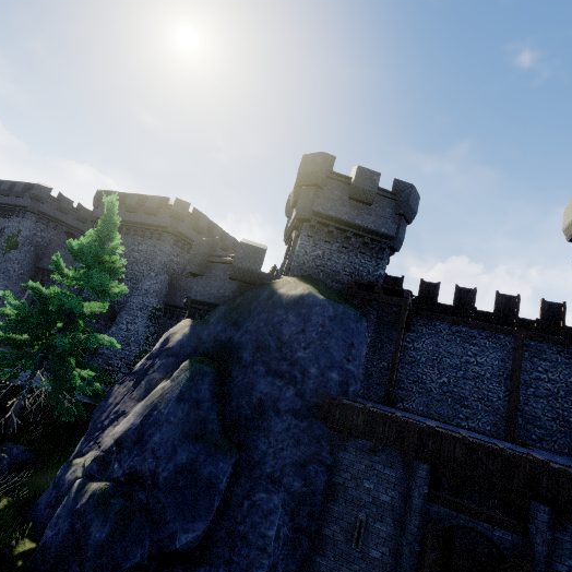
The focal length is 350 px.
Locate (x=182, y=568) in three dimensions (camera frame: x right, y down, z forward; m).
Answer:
(-2.74, 7.54, 10.05)

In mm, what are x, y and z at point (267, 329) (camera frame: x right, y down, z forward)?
(-690, 1693, 14278)

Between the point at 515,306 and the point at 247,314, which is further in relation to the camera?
the point at 515,306

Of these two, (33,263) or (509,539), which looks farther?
(33,263)

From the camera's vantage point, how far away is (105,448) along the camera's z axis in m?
11.7

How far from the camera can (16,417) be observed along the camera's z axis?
15.3 metres

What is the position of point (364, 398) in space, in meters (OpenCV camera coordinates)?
(3.43, 4.86, 15.36)

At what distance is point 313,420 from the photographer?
1216cm

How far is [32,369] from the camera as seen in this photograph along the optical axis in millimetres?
13961

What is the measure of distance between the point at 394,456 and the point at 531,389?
9.33 metres

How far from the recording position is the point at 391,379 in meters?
15.0

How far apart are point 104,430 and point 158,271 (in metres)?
20.0

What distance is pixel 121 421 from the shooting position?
13070 millimetres

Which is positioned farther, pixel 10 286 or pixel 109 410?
pixel 10 286

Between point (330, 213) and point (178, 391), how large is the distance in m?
11.2

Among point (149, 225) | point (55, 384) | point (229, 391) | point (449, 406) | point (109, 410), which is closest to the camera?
point (229, 391)

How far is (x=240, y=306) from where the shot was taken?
1574 centimetres

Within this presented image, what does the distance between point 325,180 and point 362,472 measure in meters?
13.4

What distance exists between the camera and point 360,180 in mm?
18013

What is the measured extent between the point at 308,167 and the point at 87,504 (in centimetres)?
1597

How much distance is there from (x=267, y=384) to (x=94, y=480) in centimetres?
580

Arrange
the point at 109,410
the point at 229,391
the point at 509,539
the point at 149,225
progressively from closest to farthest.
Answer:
the point at 509,539 < the point at 229,391 < the point at 109,410 < the point at 149,225

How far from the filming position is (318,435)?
39.2 feet
